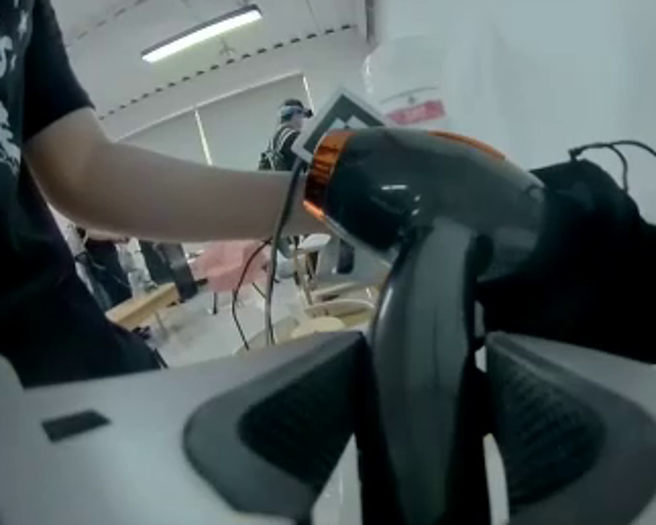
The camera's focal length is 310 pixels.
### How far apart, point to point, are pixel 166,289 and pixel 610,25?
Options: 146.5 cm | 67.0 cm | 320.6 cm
320.6 cm

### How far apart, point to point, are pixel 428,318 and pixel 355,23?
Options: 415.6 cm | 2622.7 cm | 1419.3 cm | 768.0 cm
415.6 cm

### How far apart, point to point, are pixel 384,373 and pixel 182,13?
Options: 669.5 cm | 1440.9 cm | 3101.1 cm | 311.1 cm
311.1 cm

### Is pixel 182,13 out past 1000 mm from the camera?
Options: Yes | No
Yes

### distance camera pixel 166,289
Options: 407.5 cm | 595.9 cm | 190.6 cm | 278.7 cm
278.7 cm

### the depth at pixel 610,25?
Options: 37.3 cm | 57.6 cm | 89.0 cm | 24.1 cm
24.1 cm

